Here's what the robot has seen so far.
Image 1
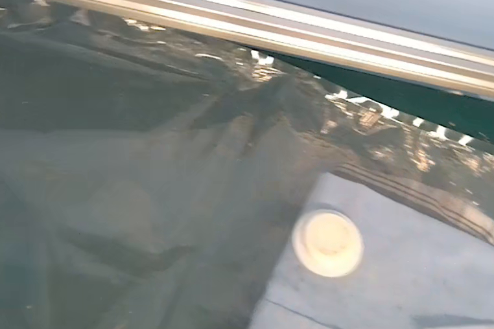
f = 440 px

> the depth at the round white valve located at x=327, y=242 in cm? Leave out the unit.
32.6
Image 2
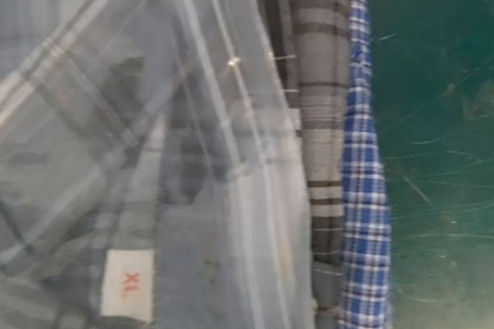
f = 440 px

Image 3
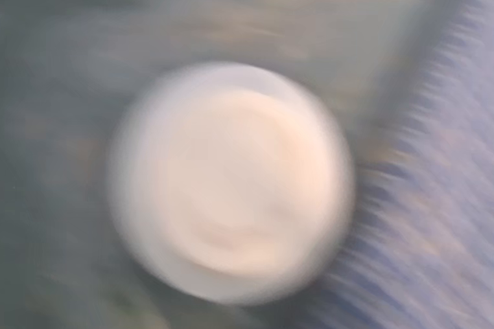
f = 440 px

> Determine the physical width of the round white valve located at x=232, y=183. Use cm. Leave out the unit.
6.5
